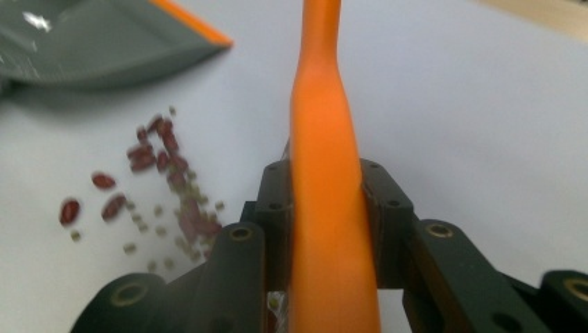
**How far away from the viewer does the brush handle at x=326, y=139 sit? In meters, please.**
0.080 meters or so.

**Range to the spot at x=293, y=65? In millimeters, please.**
Its depth is about 236 millimeters.

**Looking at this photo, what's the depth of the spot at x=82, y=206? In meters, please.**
Approximately 0.179 meters.

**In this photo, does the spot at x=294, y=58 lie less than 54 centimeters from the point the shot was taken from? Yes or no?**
yes

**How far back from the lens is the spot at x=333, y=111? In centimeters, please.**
The camera is 8.6 centimeters from the spot at x=333, y=111.

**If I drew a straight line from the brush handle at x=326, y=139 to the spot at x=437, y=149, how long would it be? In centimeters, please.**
About 13.6 centimeters, straight-line.

